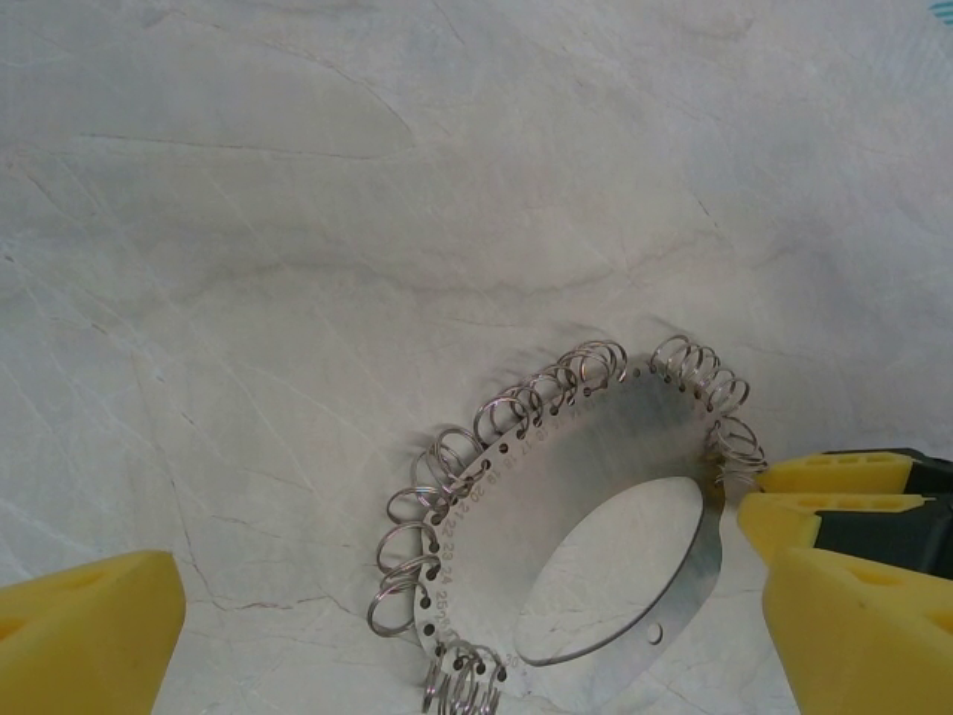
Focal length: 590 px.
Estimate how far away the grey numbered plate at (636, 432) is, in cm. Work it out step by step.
True size ~ 14.3 cm
Edges: (503, 660), (685, 395)
Apparent size = sqrt((685 - 503)**2 + (660 - 395)**2) = 321 px
Depth = focal length * true size / apparent size = 590 * 14.3 / 321 = 26.3 cm
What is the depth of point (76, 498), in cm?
17.5
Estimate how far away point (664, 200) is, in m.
0.296
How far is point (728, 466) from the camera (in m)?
0.283
